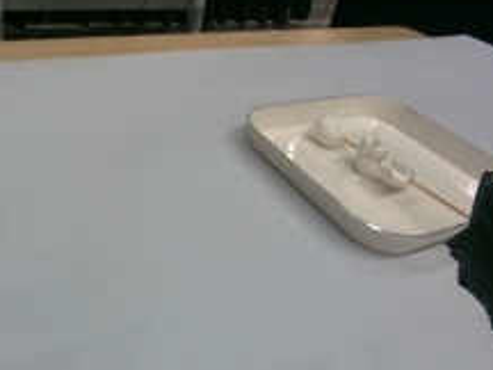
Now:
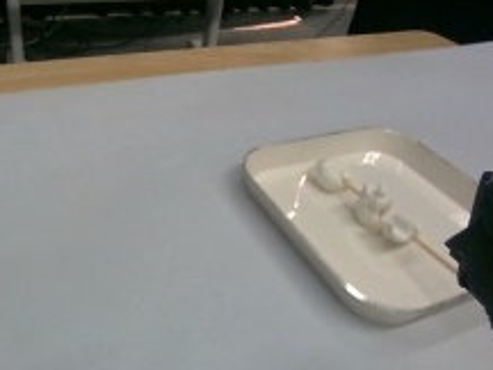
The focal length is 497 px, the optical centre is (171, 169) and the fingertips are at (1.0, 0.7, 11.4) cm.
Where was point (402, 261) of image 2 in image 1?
[401, 204]
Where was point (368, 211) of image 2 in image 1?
[367, 159]
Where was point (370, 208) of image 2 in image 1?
[370, 157]
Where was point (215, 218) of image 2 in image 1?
[223, 168]
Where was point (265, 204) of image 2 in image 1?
[272, 156]
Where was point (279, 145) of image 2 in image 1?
[279, 105]
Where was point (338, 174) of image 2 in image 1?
[337, 130]
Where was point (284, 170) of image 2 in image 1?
[284, 129]
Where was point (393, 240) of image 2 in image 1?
[392, 186]
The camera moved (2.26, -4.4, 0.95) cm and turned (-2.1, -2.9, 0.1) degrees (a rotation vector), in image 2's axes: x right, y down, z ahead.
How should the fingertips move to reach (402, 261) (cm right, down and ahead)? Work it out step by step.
Match in image 1: (401, 204)
Lens distortion: small
With the camera's turn undone = (401, 204) rotated by (2.1, 2.9, -0.1) degrees = (432, 186)
Shift in y = 186 - 261 = -75 px
Pixels from centre = 186 - 169 = 17 px
Depth = (focal length * move down - pixels from centre * move ahead) / shift = (497 * (-4.4) - 17 * 0.95) / (-75) = (-2186.8 - 16.15) / (-75) = -2202.95 / (-75) = 29.4 cm
Right of the camera = (x - centre x) * depth / focal length = (402 - 171) * 29.4 / 497 = 13.7 cm
Down from the camera = (y - centre y) * depth / focal length = (261 - 169) * 29.4 / 497 = 5.4 cm
From the fingertips = (right, down, depth) - fingertips = (13.7, 5.4, 29.4) - (1.0, 0.7, 11.4) = (12.7, 4.7, 18.0) cm
Between the fingers? no
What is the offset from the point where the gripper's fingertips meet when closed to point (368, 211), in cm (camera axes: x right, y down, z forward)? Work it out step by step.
Match in image 1: (367, 159)
Lens distortion: small
With the camera's turn undone = (367, 159) rotated by (2.1, 2.9, -0.1) degrees = (397, 140)
Shift in y = 140 - 211 = -71 px
Pixels from centre = 140 - 169 = -29 px
Depth = (focal length * move down - pixels from centre * move ahead) / shift = (497 * (-4.4) - (-29) * 0.95) / (-71) = (-2186.8 - (-27.55)) / (-71) = -2159.25 / (-71) = 30.4 cm
Right of the camera = (x - centre x) * depth / focal length = (368 - 171) * 30.4 / 497 = 12.0 cm
Down from the camera = (y - centre y) * depth / focal length = (211 - 169) * 30.4 / 497 = 2.6 cm
From the fingertips = (right, down, depth) - fingertips = (12.0, 2.6, 30.4) - (1.0, 0.7, 11.4) = (11.0, 1.9, 19.0) cm
Between the fingers? no
